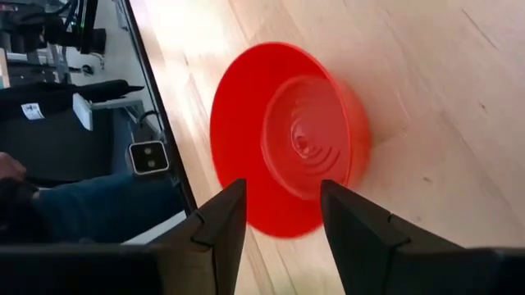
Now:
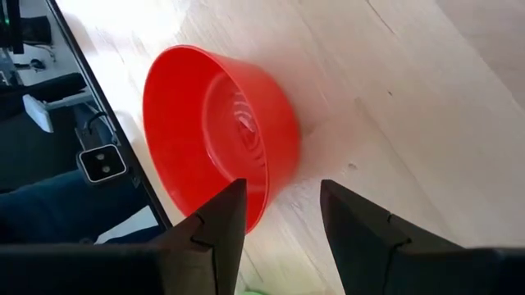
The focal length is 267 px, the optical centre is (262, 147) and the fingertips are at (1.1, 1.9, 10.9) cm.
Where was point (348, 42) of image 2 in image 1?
[438, 52]
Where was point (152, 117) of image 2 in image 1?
[219, 112]
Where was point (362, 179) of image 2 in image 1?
[435, 195]
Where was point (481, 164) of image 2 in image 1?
out of view
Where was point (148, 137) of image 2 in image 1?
[209, 134]
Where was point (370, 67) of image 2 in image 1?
[462, 79]
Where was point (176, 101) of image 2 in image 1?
[245, 100]
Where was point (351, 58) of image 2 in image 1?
[441, 69]
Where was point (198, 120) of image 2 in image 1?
[259, 123]
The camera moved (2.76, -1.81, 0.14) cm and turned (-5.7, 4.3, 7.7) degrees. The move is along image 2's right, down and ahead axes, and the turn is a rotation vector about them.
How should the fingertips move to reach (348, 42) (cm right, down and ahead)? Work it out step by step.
Same point in image 1: (438, 52)
Lens distortion: small
Corrected for the turn = (438, 52) rotated by (5.7, -4.3, -7.7) degrees = (402, 4)
Shift in x = 402 − 348 = 54 px
Pixels from centre = 402 − 262 = 140 px
Depth = (focal length × move right − pixels from centre × move ahead) ÷ shift = (267 × 2.76 − 140 × 0.14) ÷ 54 = (736.92 − 19.6) ÷ 54 = 717.32 ÷ 54 = 13.3 cm
Right of the camera = (x − centre x) × depth ÷ focal length = (348 − 262) × 13.3 ÷ 267 = 4.3 cm
Down from the camera = (y − centre y) × depth ÷ focal length = (42 − 147) × 13.3 ÷ 267 = -5.2 cm
From the fingertips = (right, down, depth) − fingertips = (4.3, -5.2, 13.3) − (1.1, 1.9, 10.9) = (3.2, -7.1, 2.4) cm
Would closing now pinch that exact spot? no
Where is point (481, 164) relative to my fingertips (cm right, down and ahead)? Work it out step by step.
Same point in image 1: out of view, so can't triangulate
Estimated depth ≈ 10.5 cm
Right of the camera = (x − centre x) × depth ÷ focal length = (481 − 262) × 10.5 ÷ 267 = 8.6 cm
Down from the camera = (y − centre y) × depth ÷ focal length = (164 − 147) × 10.5 ÷ 267 = 0.7 cm
From the fingertips = (right, down, depth) − fingertips = (8.6, 0.7, 10.5) − (1.1, 1.9, 10.9) = (7.5, -1.2, -0.4) cm
Would closing now pinch that exact spot? no
